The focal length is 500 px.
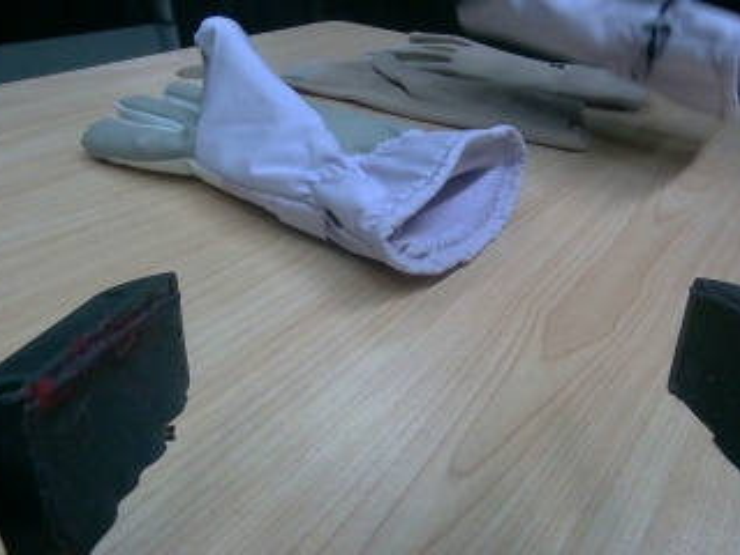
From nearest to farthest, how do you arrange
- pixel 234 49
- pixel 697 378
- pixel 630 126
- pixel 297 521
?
pixel 697 378 < pixel 297 521 < pixel 234 49 < pixel 630 126

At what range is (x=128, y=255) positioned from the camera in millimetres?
221

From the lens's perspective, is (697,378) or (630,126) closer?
(697,378)

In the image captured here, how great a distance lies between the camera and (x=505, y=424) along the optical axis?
0.152m

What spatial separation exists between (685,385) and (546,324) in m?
0.106

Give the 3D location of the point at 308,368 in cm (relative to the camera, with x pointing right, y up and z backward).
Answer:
(-2.1, -3.1, -16.9)

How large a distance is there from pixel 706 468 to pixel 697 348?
86 mm

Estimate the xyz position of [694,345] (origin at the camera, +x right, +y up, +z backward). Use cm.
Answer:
(5.3, -1.1, -8.0)

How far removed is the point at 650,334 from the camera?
18.4cm

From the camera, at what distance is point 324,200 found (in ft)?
0.682

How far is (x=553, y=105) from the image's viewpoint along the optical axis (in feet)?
1.210

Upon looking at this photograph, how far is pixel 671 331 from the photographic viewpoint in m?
0.185

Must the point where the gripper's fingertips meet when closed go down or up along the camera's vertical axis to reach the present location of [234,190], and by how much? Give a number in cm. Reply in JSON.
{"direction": "up", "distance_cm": 4.9}

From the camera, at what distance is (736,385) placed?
72 mm

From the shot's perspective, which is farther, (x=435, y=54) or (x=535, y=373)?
(x=435, y=54)

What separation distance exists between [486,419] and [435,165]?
0.358 ft

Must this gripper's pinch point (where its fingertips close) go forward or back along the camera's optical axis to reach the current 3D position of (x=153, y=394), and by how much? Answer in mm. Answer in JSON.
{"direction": "back", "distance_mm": 32}

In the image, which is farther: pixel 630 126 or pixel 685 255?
pixel 630 126

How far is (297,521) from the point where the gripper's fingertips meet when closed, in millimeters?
65

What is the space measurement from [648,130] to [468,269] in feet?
0.743

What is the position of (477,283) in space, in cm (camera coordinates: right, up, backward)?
(4.5, -0.2, -20.8)

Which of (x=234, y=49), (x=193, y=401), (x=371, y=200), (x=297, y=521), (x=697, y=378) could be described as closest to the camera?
(x=697, y=378)

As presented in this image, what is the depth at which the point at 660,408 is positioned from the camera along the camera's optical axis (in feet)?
0.515

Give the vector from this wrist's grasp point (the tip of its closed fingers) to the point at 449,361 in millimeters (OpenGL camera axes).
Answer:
(15, -23, -60)

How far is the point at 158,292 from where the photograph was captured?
0.271 ft

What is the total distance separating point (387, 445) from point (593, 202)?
0.188 m
